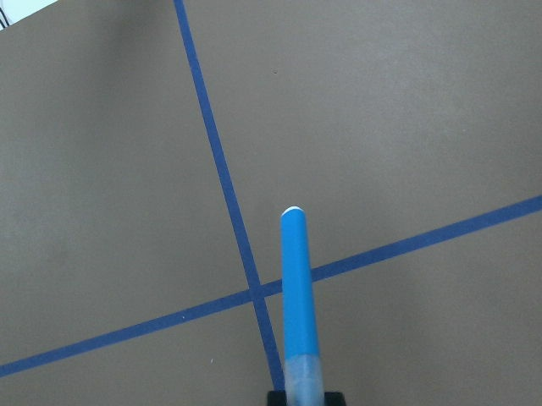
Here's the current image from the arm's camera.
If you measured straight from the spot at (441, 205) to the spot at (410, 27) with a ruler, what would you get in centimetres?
16.2 centimetres
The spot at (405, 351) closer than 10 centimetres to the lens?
no
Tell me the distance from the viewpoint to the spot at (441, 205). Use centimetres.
29.6 centimetres
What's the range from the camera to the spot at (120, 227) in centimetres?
36.8 centimetres
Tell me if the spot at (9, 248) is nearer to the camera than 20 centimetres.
no
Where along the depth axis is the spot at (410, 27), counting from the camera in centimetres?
34.0 centimetres
